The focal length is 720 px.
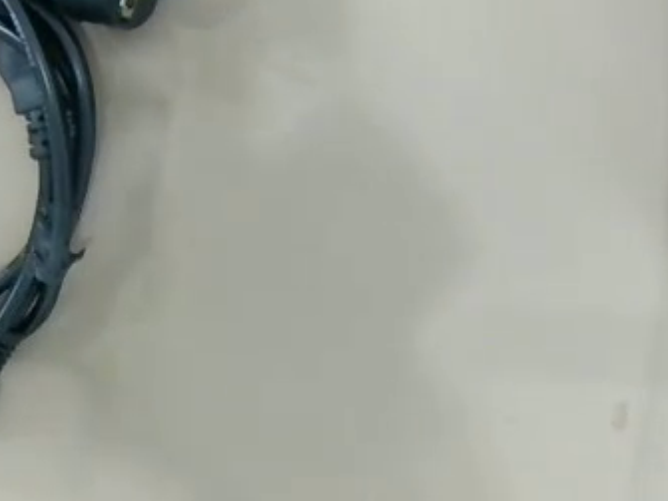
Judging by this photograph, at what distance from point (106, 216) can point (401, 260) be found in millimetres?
103

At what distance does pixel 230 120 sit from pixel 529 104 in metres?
0.10

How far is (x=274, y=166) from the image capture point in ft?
0.80

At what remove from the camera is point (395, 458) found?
26.8cm

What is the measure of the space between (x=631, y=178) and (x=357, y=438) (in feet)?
0.46

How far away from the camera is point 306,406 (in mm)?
260

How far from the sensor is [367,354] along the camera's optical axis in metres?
0.26

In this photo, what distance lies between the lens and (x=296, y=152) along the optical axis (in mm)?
243

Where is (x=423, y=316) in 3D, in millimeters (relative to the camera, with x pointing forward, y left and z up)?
(258, -32, -23)

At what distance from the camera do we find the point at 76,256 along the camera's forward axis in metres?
0.23

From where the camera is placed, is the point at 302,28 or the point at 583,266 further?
the point at 583,266

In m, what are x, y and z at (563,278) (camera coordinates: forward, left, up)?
(0.260, -0.085, -0.009)

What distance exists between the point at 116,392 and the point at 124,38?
0.411 ft

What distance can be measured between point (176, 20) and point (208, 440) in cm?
15.0

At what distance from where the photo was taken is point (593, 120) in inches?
9.85

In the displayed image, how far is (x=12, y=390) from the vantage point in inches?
9.79

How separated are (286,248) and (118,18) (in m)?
0.10

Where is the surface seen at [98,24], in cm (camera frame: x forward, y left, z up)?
(22.8, 7.7, 7.7)

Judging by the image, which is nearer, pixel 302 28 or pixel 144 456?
pixel 302 28

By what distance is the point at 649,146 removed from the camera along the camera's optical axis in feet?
0.83
